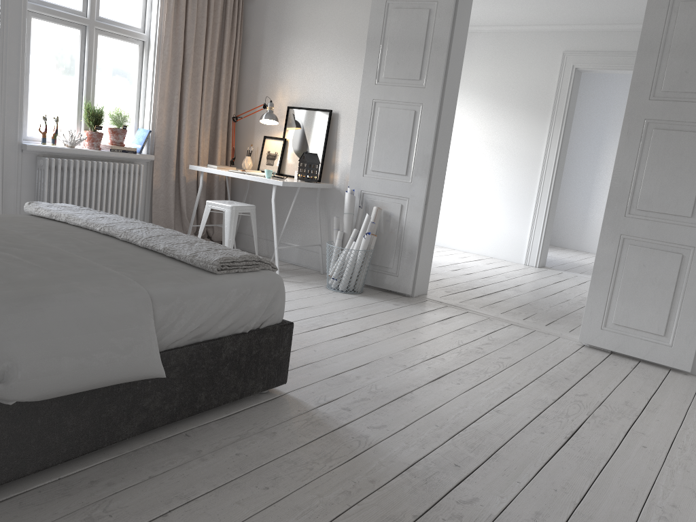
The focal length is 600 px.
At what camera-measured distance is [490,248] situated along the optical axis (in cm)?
758

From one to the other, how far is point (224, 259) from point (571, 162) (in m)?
8.48

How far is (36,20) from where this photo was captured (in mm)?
4361

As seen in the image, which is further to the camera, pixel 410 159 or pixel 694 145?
pixel 410 159

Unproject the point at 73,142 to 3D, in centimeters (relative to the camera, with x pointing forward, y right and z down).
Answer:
(459, -209, -89)

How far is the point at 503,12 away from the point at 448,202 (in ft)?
7.78

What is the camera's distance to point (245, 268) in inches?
95.6

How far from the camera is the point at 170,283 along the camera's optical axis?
210cm

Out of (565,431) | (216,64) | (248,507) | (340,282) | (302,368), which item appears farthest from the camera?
(216,64)

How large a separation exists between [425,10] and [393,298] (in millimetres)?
2166

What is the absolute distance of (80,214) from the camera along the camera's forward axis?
112 inches

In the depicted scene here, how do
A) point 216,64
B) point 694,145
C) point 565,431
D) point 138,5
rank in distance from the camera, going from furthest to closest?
point 216,64
point 138,5
point 694,145
point 565,431

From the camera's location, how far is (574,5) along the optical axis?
19.9ft

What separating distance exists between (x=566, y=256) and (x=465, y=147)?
236 cm

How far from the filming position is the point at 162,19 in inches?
198

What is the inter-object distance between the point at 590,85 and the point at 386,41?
19.6ft

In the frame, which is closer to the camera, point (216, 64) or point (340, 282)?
point (340, 282)

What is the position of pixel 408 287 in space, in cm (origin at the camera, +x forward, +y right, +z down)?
(474, 48, 23)

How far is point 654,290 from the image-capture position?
3717mm

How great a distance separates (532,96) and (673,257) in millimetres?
4000

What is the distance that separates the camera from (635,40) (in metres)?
6.47

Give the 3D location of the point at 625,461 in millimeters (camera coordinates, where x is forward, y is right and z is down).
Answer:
(2391, 1101, 802)

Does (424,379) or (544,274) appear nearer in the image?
(424,379)
